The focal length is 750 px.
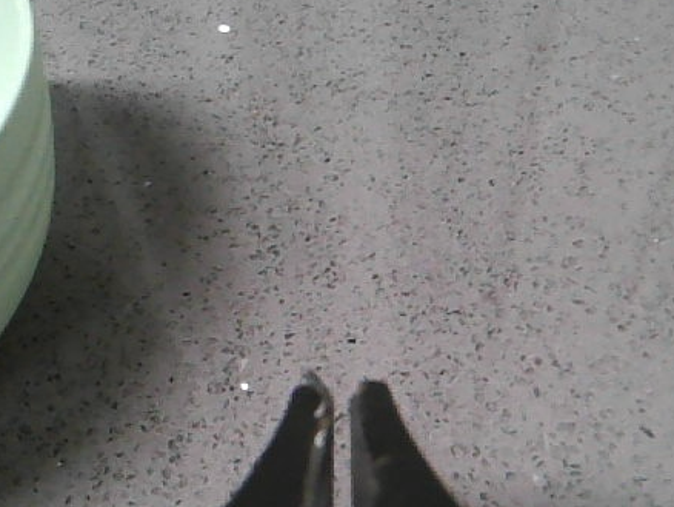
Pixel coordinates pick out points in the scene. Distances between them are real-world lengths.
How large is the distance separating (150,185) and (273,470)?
0.733ft

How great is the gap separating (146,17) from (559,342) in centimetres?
25.1

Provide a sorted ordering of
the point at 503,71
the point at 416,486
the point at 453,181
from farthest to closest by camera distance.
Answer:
1. the point at 503,71
2. the point at 453,181
3. the point at 416,486

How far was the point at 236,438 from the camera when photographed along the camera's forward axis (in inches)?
8.89

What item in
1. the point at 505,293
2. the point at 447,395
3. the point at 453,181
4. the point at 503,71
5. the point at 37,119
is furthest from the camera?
the point at 503,71

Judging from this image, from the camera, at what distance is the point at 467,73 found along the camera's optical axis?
1.069 feet

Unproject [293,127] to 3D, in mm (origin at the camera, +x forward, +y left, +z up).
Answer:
(311, 18, 52)

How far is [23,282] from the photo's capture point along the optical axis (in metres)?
0.213

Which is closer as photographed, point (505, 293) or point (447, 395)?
point (447, 395)

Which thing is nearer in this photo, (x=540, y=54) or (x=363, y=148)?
(x=363, y=148)

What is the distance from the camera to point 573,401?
22.7 cm

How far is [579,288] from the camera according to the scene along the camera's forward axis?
0.827 ft

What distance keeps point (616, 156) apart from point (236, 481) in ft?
0.605

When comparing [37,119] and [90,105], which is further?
[90,105]

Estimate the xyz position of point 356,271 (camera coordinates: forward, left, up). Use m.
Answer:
(0.262, -0.007, -0.006)

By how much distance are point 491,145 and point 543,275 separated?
2.55 inches

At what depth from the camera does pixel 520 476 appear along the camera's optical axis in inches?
8.42

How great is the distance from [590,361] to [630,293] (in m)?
0.031

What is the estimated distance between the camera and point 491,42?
33.9cm

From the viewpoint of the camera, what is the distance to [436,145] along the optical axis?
0.299m

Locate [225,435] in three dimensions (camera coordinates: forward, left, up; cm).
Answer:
(22.7, 3.3, -5.4)

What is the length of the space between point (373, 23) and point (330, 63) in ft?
0.114

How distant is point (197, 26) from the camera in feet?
1.179
